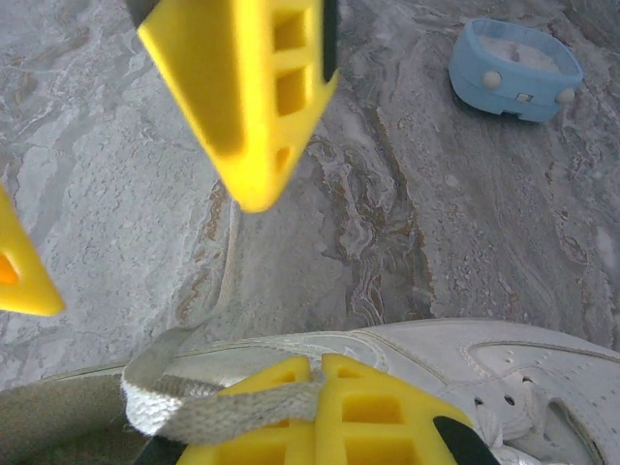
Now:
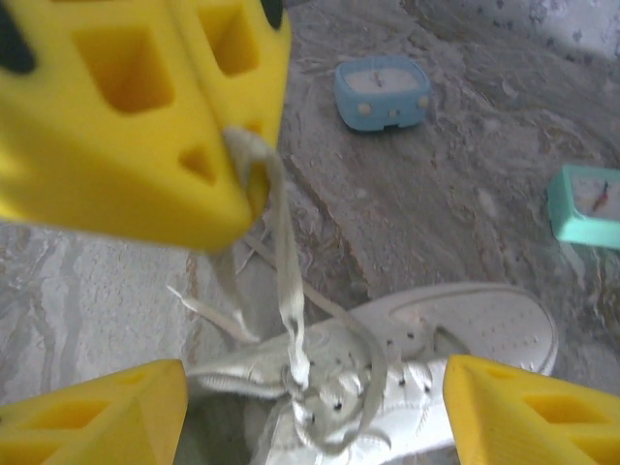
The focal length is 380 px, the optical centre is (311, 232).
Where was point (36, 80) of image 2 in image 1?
out of view
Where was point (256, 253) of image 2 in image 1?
[304, 207]
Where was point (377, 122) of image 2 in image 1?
[496, 102]
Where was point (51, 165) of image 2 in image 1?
out of view
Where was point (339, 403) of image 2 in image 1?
out of view
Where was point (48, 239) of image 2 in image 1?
[55, 101]
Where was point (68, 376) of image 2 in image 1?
hidden
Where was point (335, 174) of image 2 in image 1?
[425, 148]
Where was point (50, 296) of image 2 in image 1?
[32, 170]
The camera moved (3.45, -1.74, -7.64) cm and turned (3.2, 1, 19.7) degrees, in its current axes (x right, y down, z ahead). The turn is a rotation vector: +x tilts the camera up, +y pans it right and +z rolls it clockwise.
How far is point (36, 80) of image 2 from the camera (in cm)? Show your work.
In image 1: out of view, so can't triangulate
Estimated depth ≈ 4.0 cm
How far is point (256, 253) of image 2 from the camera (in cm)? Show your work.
In image 1: (304, 207)
Lens distortion: small
Without the rotation = (304, 207) rotated by (-3.2, -1, -19.7) degrees = (293, 233)
Shift in x = 293 − 256 = 37 px
Pixels from centre = 293 − 311 = -18 px
Depth = (focal length × move right − pixels from centre × move ahead) ÷ shift = (380 × 3.45 − (-18) × (-7.64)) ÷ 37 = (1311 − 137.52) ÷ 37 = 1173.48 ÷ 37 = 31.7 cm
